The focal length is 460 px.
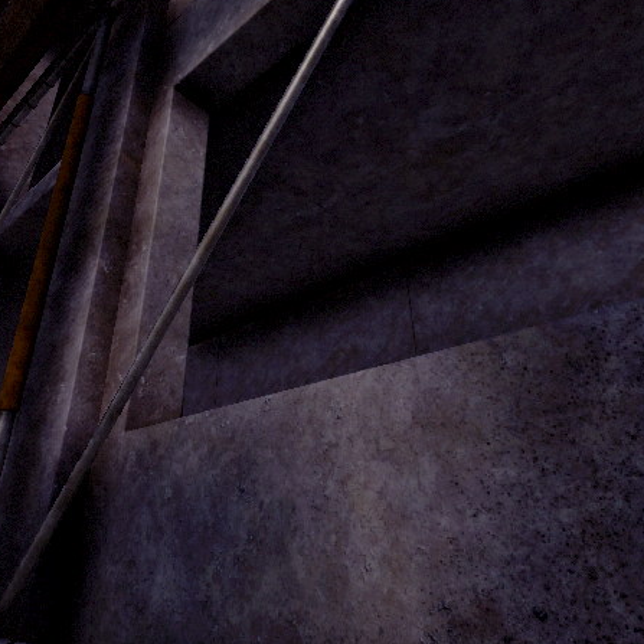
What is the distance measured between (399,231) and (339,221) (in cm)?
80

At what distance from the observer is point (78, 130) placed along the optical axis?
2910mm

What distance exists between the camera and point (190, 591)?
164 centimetres

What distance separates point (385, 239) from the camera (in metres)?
5.76

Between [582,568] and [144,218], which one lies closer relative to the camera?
[582,568]

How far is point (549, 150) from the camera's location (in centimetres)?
429

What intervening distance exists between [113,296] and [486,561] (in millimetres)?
2260

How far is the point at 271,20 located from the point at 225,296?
16.1 feet

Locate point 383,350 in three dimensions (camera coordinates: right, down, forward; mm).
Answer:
(856, 367, 6238)

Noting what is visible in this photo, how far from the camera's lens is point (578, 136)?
4112 mm

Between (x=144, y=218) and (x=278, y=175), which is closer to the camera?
(x=144, y=218)

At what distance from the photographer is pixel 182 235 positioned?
9.03ft

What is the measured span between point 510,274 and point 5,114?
7.07 m

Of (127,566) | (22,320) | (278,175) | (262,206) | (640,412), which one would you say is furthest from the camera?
(262,206)

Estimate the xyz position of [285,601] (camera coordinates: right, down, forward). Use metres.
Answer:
(-0.10, 0.79, 1.38)

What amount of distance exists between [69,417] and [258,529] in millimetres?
1264

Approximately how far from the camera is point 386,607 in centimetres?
118

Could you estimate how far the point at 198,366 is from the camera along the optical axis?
29.3ft

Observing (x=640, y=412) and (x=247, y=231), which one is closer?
(x=640, y=412)

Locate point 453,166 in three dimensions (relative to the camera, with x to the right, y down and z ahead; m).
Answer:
(1.33, -1.58, 4.48)

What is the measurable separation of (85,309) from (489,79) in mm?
3354

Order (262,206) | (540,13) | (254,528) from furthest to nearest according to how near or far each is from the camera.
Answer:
(262,206) → (540,13) → (254,528)

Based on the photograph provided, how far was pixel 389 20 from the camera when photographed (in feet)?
10.0
